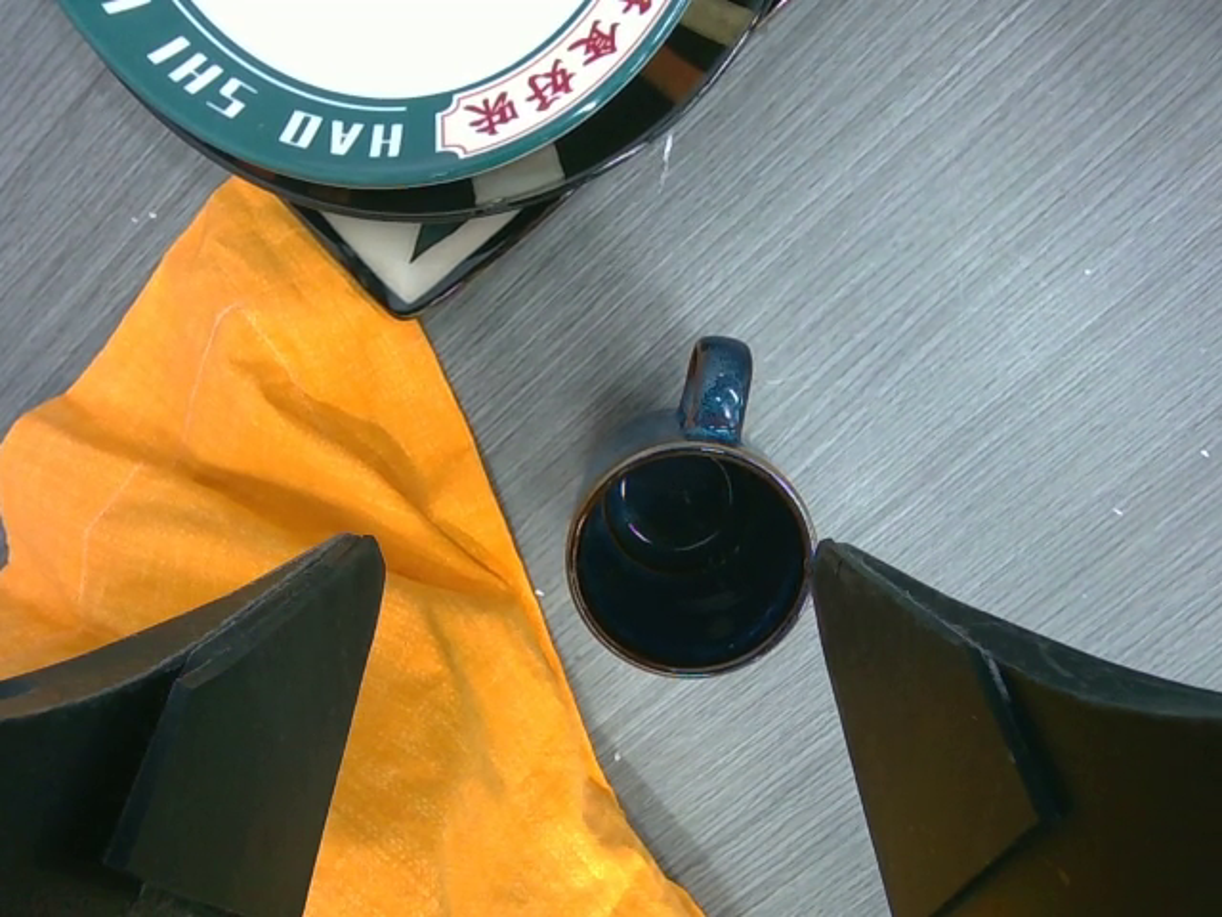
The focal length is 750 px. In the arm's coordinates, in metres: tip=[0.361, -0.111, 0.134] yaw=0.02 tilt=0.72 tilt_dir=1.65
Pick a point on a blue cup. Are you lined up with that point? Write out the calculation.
Blue cup: at (690, 535)
Going straight down, the gripper lands at: (604, 512)
Gap right in the image: about 0.026 m
Gap up in the image: about -0.024 m
Image right, in the arm's axes = (cos(yaw), sin(yaw)) = (cos(0.02), sin(0.02)) = (1.000, 0.020)
Image up, in the arm's axes = (-sin(yaw), cos(yaw)) = (-0.020, 1.000)
Move = gap right * image right + gap up * image up = 0.026 * (1.000, 0.020) + (-0.024) * (-0.020, 1.000) = (0.026, -0.023) m
Target = tip + move = (0.361, -0.111) + (0.026, -0.023) = (0.387, -0.134) m
Length of the move = sqrt(0.026^2 + (-0.023)^2) = 0.035 m
Lined up (within 0.02 m)? 0.035 >= 0.02, so no
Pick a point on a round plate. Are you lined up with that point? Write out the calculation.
Round plate: at (350, 94)
Going straight down, the gripper lands at: (604, 512)
Gap right in the image: about -0.077 m
Gap up in the image: about 0.113 m
Image right, in the arm's axes = (cos(yaw), sin(yaw)) = (cos(0.02), sin(0.02)) = (1.000, 0.020)
Image up, in the arm's axes = (-sin(yaw), cos(yaw)) = (-0.020, 1.000)
Move = gap right * image right + gap up * image up = -0.077 * (1.000, 0.020) + 0.113 * (-0.020, 1.000) = (-0.079, 0.111) m
Target = tip + move = (0.361, -0.111) + (-0.079, 0.111) = (0.282, 0.000) m
Length of the move = sqrt((-0.079)^2 + 0.111^2) = 0.136 m
Lined up (within 0.02 m)? 0.136 >= 0.02, so no
